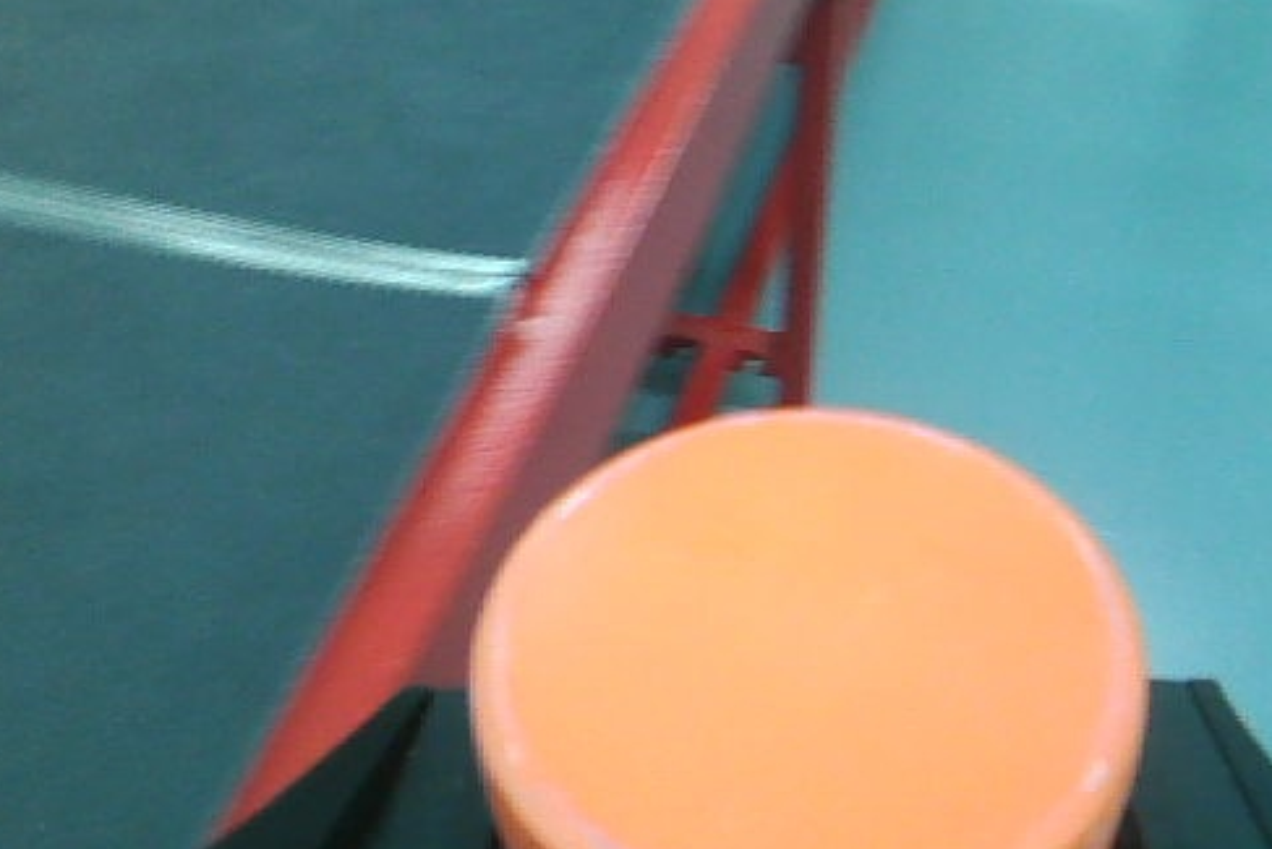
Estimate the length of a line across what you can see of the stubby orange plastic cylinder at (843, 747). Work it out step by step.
Physical size ≈ 4.6 cm
Edge pixels: (479, 747), (1137, 747)
Size in pixels = 1137 - 479 = 658 px
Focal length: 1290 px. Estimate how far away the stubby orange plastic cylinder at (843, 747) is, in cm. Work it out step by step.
Depth = focal length × physical size / size in pixels = 1290 × 4.6 / 658 = 9.0 cm
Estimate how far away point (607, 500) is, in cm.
11.1
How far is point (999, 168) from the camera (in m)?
2.037
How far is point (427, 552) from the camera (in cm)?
48.1
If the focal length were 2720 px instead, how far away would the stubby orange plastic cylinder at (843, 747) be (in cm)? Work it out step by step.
Depth = focal length × physical size / size in pixels = 2720 × 4.6 / 658 = 19.0 cm
